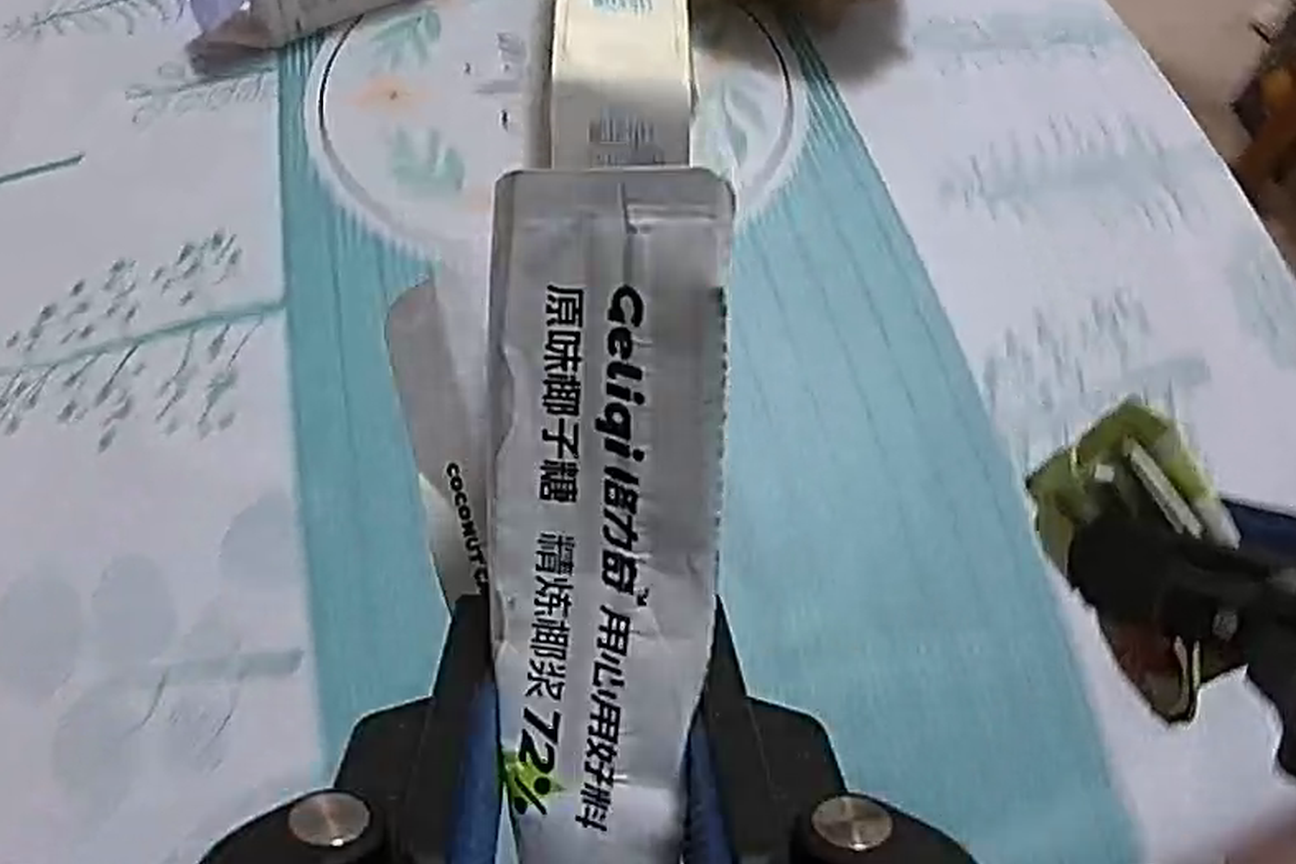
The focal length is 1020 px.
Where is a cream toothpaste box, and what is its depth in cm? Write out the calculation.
Position in the image: (624, 28)
Opposite edges: (554, 31), (690, 31)
Apparent size = 690 - 554 = 136 px
Real size: about 5.0 cm
Depth = focal length * real size / apparent size = 1020 * 5.0 / 136 = 37.5 cm
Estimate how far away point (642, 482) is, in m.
0.09
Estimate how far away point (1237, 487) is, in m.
0.31
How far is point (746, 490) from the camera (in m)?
0.31
